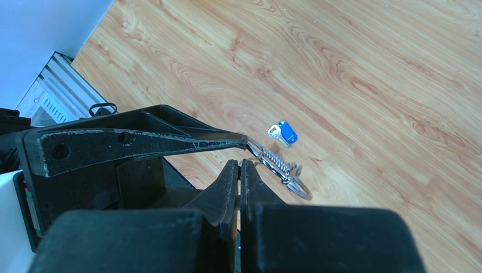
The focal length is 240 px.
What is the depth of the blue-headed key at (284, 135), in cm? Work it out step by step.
True span ~ 5.0 cm
Endpoints: (274, 125), (292, 143)
Span in the image = sqrt((292 - 274)**2 + (143 - 125)**2) = 25 px
Depth = focal length * true span / span in the image = 240 * 5.0 / 25 = 48.0 cm
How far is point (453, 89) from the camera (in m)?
0.408
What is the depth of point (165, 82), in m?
0.539
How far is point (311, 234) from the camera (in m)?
0.032
